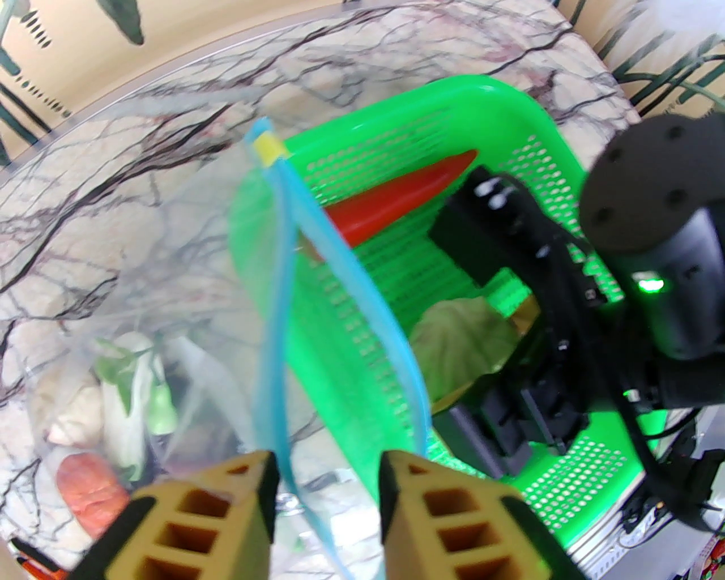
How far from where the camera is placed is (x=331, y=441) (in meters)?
0.290

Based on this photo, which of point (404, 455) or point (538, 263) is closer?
point (404, 455)

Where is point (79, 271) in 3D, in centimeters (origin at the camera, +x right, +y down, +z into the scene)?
(-23.7, -0.7, 29.8)

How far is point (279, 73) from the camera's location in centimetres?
34.4

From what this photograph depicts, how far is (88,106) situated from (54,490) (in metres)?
0.432

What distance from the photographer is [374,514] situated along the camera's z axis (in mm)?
280

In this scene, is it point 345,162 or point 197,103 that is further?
point 197,103

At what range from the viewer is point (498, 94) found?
25.0 cm

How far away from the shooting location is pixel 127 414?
0.856ft

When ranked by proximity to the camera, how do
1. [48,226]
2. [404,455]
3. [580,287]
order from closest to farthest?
1. [404,455]
2. [580,287]
3. [48,226]

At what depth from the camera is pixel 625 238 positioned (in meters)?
0.073

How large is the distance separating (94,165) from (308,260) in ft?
0.808

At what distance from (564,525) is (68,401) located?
0.443 meters

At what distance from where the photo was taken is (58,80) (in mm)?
278

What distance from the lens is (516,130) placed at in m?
0.267

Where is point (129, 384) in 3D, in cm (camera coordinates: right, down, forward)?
(-16.4, 8.6, 26.9)

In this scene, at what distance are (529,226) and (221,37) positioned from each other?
1.268ft
